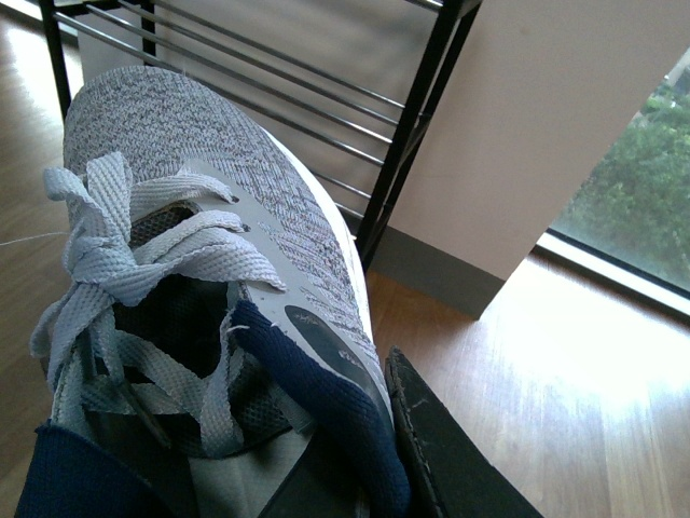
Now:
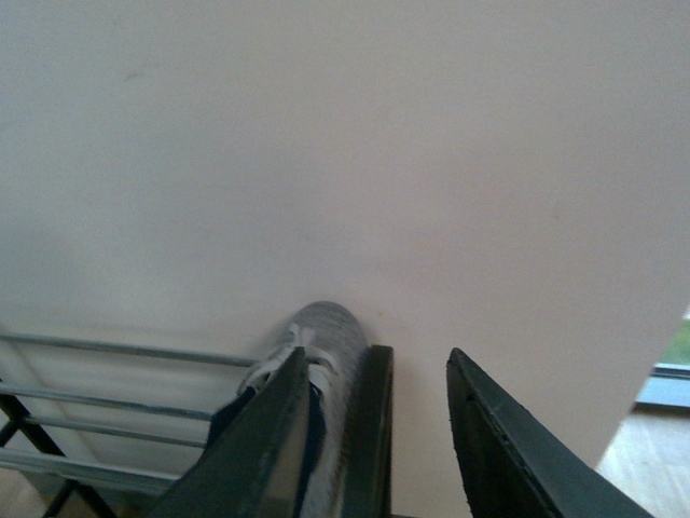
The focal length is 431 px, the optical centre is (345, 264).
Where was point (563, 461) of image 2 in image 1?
on the gripper
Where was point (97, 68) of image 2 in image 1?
out of view
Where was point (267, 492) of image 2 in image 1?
on the gripper
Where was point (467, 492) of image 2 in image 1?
on the gripper
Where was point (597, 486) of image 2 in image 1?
on the gripper
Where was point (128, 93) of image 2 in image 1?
out of view
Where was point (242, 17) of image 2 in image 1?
out of view
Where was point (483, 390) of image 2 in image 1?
on the gripper
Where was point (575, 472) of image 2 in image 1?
on the gripper
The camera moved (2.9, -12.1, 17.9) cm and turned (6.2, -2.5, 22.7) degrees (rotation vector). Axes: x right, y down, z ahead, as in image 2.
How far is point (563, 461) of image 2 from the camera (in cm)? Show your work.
Match in image 1: it moves with the camera, so can't triangulate
Depth ≈ 6.5 cm
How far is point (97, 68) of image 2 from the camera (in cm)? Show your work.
Match in image 1: out of view, so can't triangulate
Depth ≈ 29.0 cm
